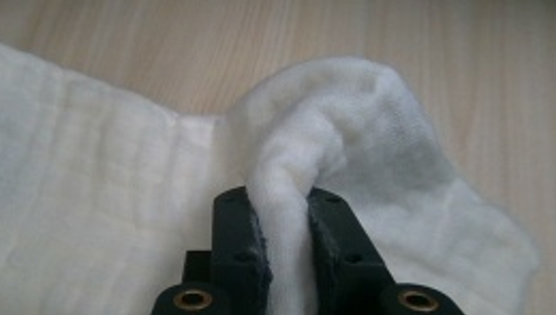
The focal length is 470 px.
| range the surface at [379, 43] to the surface at [492, 151] (inches) | 2.3 |
| lens-to-surface at [492, 151] distance (inches) | 6.9 |
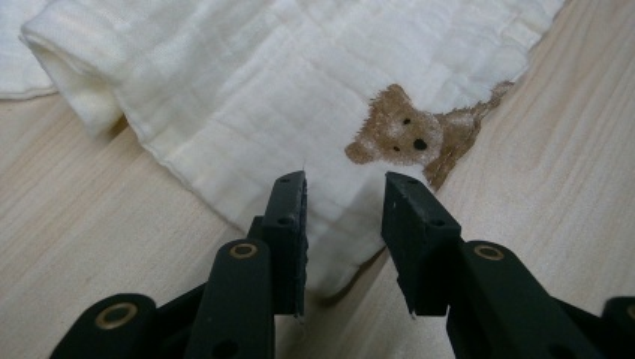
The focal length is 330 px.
| range the surface at [247, 269] to the surface at [29, 66] (inches) | 5.4 |
| lens-to-surface at [29, 66] distance (inches) | 5.0 |
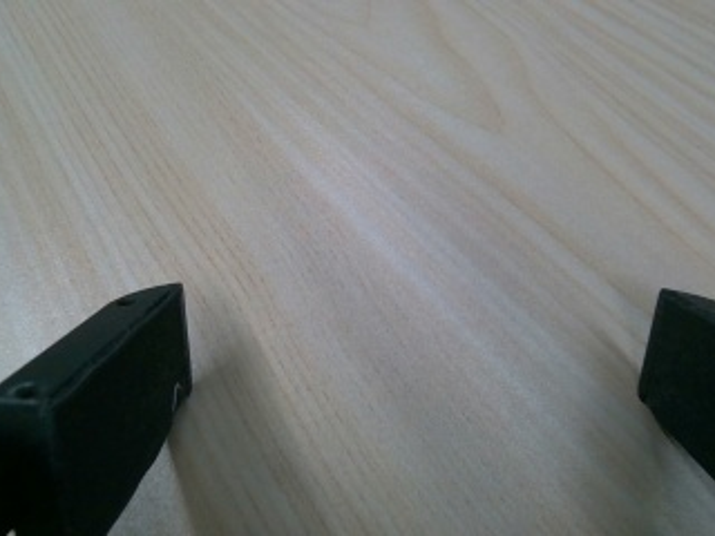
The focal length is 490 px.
| range the surface at [376, 68] to the surface at [3, 27] (inches) | 4.6 |
| lens-to-surface at [304, 81] distance (inches) | 5.4 |
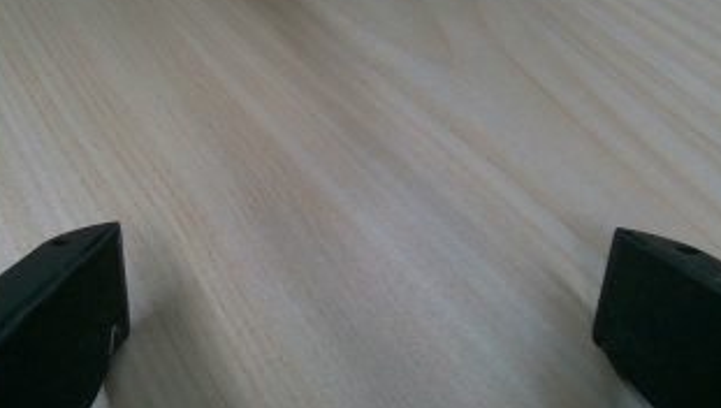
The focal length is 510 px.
| range the surface at [698, 177] to the surface at [694, 70] (inches) | 1.3 |
| lens-to-surface at [536, 290] distance (inches) | 4.2 |
